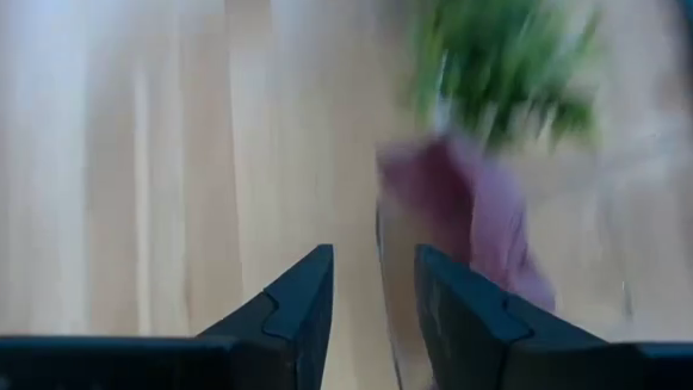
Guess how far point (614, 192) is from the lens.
The camera is separated from point (614, 192) by 373 millimeters.

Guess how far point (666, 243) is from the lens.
The camera is separated from point (666, 243) by 368 millimeters.

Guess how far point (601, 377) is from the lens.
The camera is separated from point (601, 377) by 41 millimeters.

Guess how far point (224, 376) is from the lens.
The camera is separated from point (224, 376) by 34 millimeters.

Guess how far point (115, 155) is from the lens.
The camera is separated from point (115, 155) by 358 millimeters.

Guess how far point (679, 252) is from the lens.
The camera is separated from point (679, 252) by 368 millimeters.

